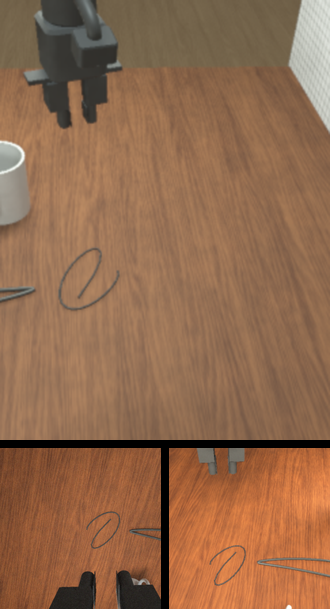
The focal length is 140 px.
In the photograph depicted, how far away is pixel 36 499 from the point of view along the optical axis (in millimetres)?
432

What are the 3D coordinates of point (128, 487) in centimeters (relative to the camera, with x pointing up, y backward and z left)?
(11.6, -37.6, -13.5)

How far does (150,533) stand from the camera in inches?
15.49

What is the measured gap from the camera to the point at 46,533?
452 mm

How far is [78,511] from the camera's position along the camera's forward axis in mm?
419

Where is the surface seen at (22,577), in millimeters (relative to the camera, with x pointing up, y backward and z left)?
(-161, -504, 186)

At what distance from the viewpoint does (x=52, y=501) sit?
425 millimetres

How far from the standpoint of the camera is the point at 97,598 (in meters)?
0.476

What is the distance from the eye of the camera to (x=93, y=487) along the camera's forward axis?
1.292 feet

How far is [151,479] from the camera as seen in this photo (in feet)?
1.179

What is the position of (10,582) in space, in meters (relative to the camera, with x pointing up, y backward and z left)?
(-0.182, -0.516, 0.227)

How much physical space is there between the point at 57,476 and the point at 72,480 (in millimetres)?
44

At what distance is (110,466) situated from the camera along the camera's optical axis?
373 millimetres
